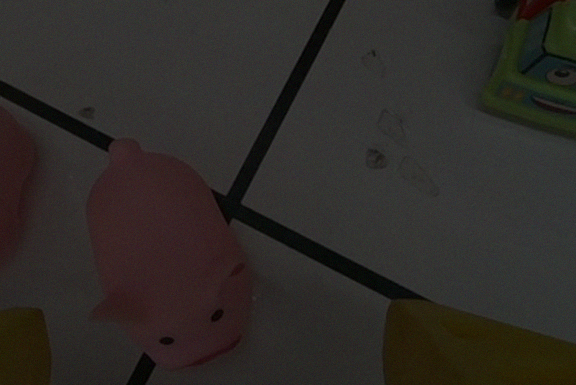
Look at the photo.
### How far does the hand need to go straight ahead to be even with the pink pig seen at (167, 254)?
about 0.030 m

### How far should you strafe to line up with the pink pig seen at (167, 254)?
0.009 m left

